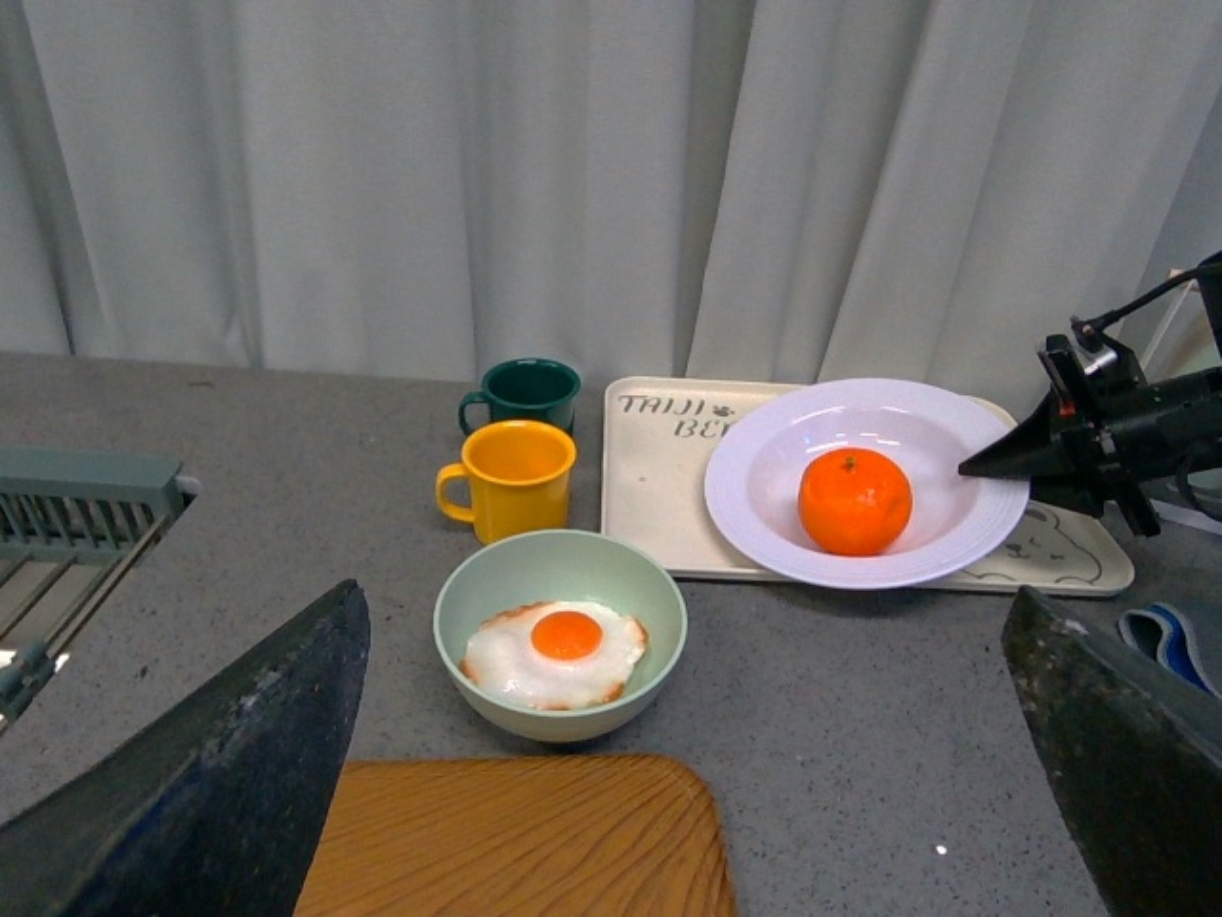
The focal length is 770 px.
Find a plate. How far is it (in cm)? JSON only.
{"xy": [927, 428], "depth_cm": 58.3}
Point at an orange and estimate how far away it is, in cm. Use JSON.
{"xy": [854, 495], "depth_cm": 51.3}
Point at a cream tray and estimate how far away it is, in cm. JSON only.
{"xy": [663, 425], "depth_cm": 68.2}
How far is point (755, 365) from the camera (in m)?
0.72
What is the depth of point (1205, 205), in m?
0.62
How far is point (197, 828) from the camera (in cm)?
6.5
